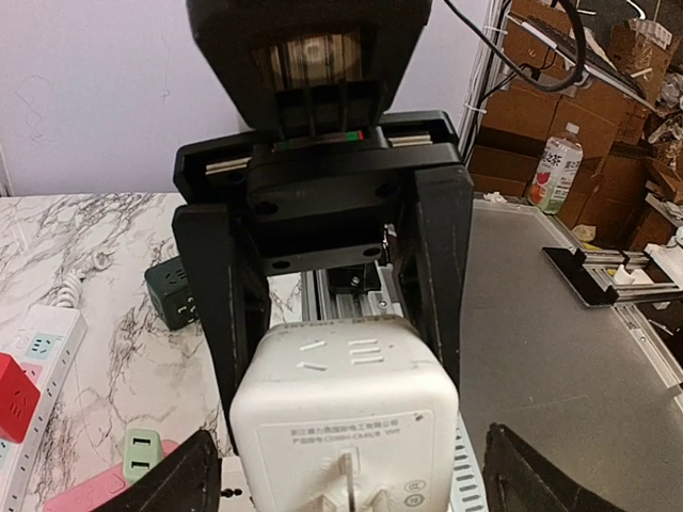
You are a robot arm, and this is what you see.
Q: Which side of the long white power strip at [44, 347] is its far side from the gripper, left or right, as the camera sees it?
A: left
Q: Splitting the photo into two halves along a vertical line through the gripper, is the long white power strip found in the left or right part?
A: left
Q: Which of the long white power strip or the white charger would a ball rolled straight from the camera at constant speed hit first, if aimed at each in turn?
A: the white charger
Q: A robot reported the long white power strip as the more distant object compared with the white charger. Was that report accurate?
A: yes
